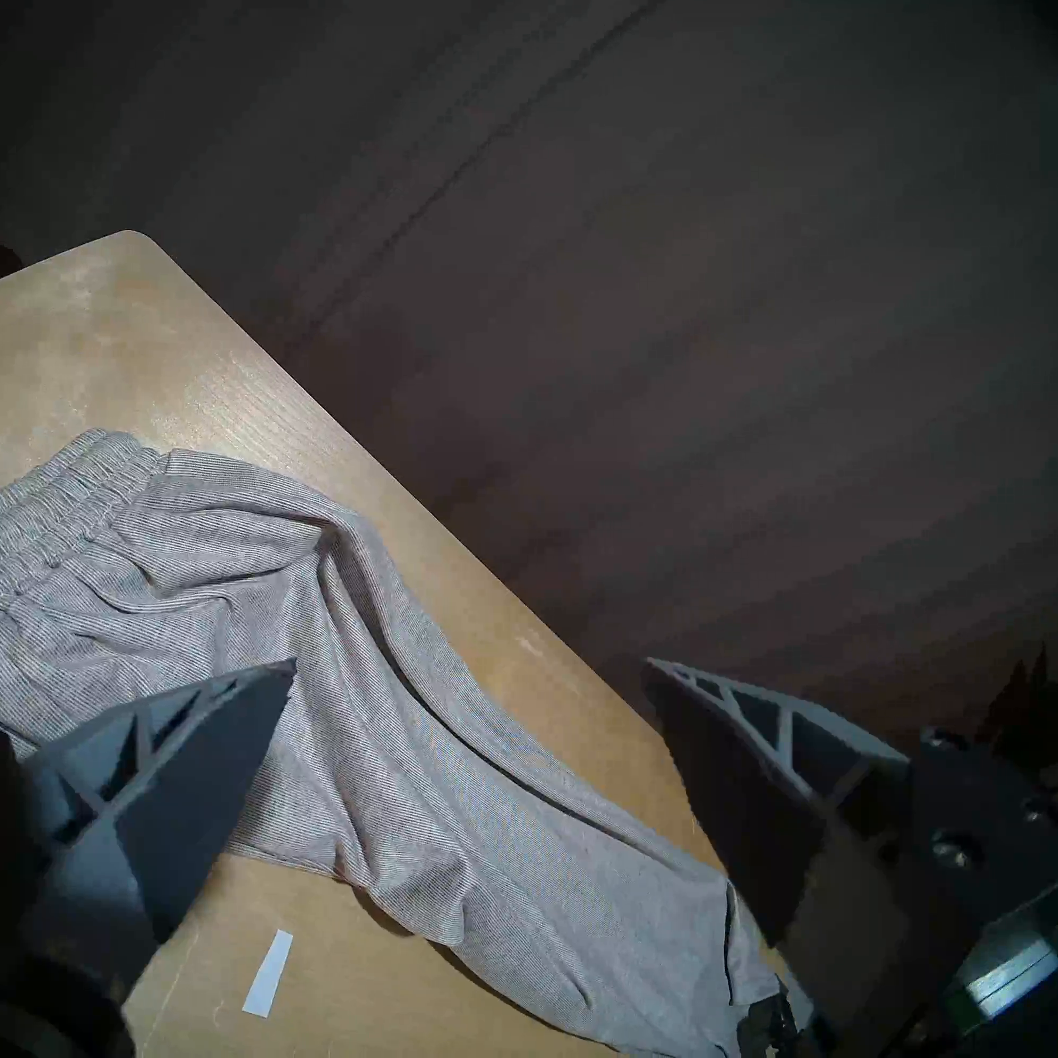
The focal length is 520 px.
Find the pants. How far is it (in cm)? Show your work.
Position in the image: (392, 739)
Edge pixels: (278, 862), (412, 598)
Size in the image = √((412 − 278)² + (862 − 598)²) = 296 px
Physical size ≈ 17.3 cm
Distance = focal length × physical size / size in the image = 520 × 17.3 / 296 = 30.4 cm
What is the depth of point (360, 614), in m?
0.331
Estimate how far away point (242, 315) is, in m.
0.935
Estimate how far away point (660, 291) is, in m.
0.773
